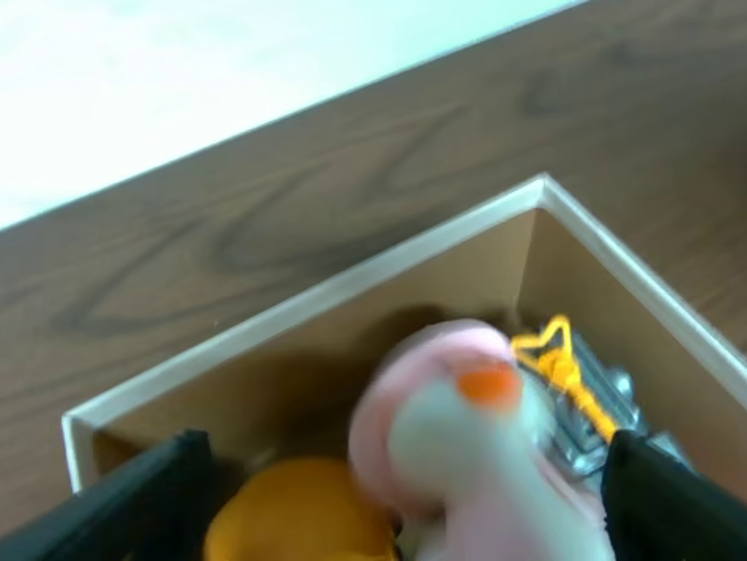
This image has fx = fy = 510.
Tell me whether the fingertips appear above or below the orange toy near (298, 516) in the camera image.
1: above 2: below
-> 1: above
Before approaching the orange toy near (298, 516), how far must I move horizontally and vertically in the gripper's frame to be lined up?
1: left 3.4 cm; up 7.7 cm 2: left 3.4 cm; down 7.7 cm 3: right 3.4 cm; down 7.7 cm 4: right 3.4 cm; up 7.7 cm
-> 2: left 3.4 cm; down 7.7 cm
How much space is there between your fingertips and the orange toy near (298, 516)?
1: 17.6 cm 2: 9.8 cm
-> 2: 9.8 cm
